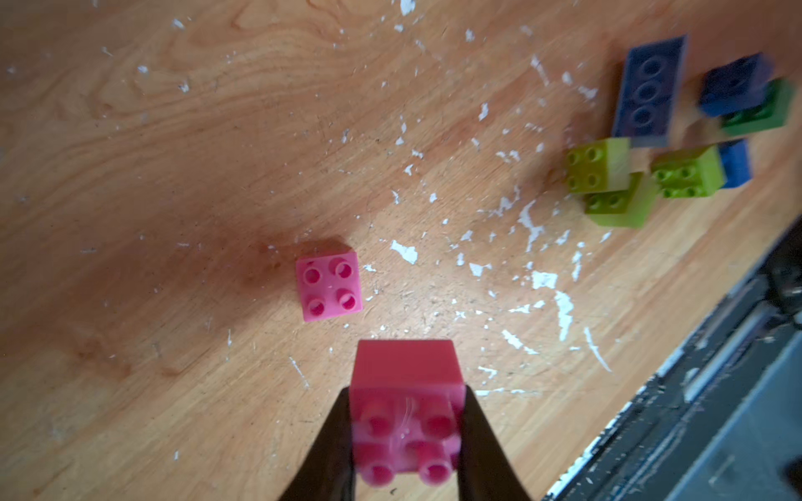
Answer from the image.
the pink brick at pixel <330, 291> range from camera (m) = 0.151
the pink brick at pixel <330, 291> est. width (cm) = 3.2
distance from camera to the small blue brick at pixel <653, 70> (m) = 0.197
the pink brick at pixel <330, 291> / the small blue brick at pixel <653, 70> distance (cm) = 26.0
